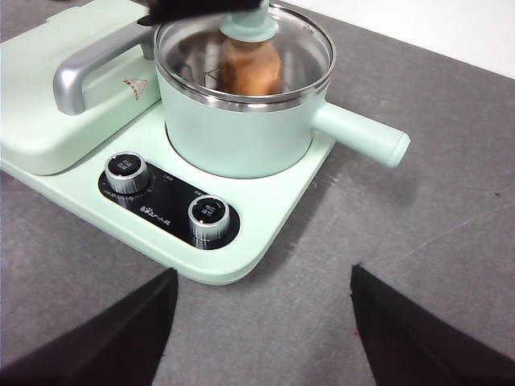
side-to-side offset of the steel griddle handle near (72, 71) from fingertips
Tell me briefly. Estimate: 160 mm to the left.
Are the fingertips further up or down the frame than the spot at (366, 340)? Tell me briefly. The fingertips are further up in the frame.
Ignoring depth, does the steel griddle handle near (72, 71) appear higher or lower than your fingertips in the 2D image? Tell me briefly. The steel griddle handle near (72, 71) is higher in the 2D image.
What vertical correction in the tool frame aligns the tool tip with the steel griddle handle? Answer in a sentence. The steel griddle handle is 55 mm up.
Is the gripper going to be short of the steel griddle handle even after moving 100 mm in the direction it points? yes
